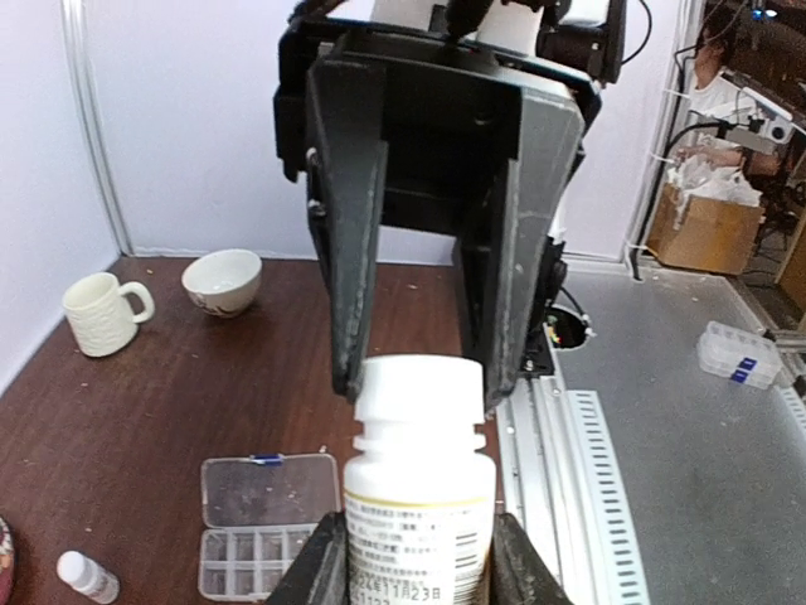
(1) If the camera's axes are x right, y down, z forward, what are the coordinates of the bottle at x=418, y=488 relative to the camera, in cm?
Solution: (0.1, 3.1, 7.3)
